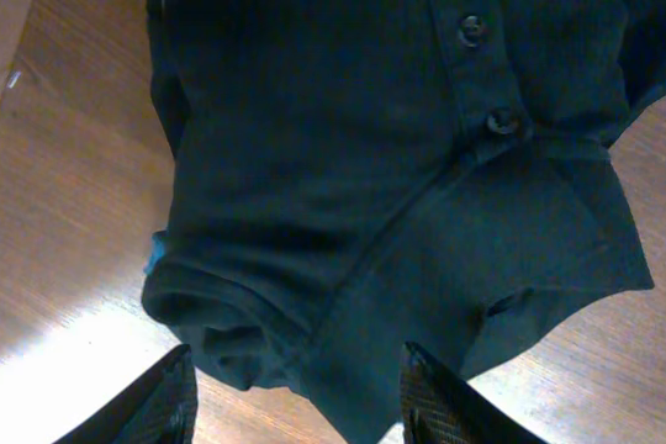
**Question:** Tell me the sideways distance I'd have to cover to line up with the garment at (400, 207).
**Answer:** 4.2 cm to the right.

**Question:** From the tips of the fingers, how far forward along the approach axis is the garment at (400, 207)?
**Answer:** 8.4 cm.

